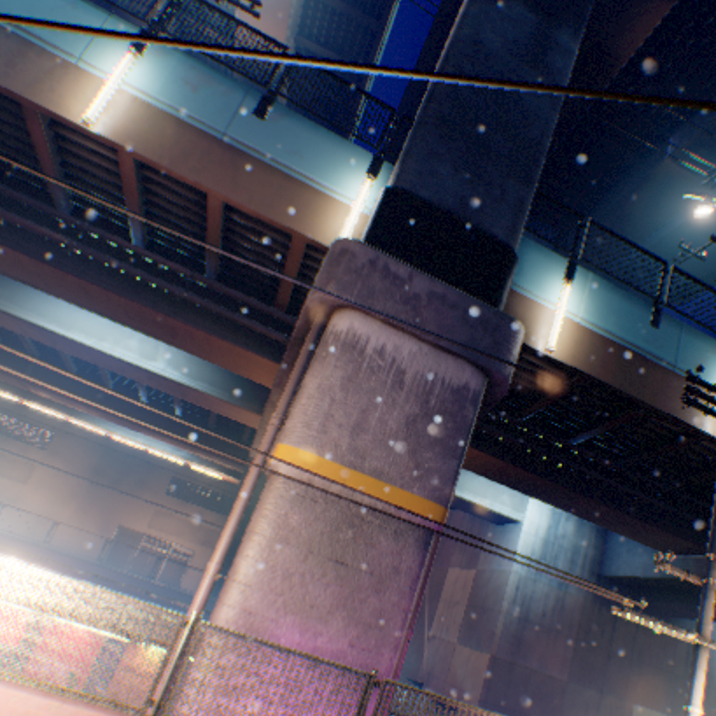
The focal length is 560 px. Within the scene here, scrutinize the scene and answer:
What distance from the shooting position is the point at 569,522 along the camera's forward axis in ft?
67.3

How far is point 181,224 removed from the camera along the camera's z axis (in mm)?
13398

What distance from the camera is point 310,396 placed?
989 cm

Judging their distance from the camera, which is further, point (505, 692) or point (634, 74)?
point (634, 74)

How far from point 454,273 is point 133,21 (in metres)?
23.7

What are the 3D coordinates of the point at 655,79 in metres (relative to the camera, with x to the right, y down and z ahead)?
(12.10, -11.09, 23.01)

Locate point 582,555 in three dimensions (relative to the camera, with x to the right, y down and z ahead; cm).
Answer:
(869, 767, 2017)

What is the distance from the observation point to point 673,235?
87.4ft

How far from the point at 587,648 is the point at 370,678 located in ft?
52.6

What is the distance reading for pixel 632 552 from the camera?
18838mm

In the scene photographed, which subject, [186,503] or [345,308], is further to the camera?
[186,503]

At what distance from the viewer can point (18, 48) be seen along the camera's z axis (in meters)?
11.6

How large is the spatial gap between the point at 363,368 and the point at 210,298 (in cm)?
584

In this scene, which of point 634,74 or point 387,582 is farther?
point 634,74

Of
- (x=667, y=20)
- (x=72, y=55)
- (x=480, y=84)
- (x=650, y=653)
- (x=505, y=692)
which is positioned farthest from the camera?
(x=667, y=20)

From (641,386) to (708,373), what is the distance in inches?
83.2

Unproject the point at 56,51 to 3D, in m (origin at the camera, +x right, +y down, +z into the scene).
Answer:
(-5.48, -5.55, 11.74)

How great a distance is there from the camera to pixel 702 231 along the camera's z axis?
25795mm

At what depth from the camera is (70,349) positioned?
19993mm

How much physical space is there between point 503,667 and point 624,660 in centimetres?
512

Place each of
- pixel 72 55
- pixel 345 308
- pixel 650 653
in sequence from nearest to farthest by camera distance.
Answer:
pixel 345 308
pixel 72 55
pixel 650 653

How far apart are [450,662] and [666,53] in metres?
25.2

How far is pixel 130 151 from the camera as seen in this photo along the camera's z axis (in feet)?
37.6
